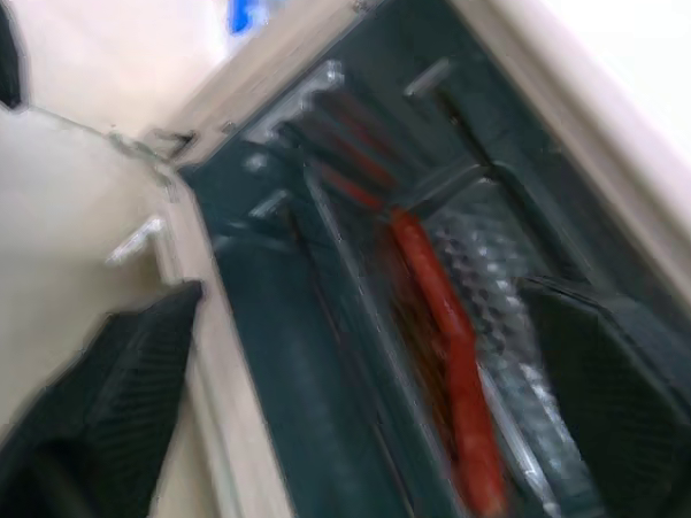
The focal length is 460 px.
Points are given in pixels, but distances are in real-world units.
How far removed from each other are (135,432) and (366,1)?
18.9 centimetres

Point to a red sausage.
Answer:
(437, 315)

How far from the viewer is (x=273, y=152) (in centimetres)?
23.8

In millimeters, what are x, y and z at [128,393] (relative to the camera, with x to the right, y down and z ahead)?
(-31, 19, 63)

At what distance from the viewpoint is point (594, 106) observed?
5.02 inches

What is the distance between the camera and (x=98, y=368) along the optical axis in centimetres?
6.3

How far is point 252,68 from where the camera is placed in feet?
0.664

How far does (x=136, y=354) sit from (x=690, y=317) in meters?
0.126

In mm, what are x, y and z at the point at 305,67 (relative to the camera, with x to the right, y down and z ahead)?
(-18, -88, 206)

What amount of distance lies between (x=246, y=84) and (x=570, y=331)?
0.588 feet

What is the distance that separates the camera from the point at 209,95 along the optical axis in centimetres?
20.5

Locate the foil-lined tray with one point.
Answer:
(496, 340)

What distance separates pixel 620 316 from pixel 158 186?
199 mm

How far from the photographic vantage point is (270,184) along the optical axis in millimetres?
257

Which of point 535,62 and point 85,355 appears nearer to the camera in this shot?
point 85,355

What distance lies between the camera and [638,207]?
11.9cm

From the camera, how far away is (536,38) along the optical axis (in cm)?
14.0

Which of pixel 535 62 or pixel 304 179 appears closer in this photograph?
pixel 535 62
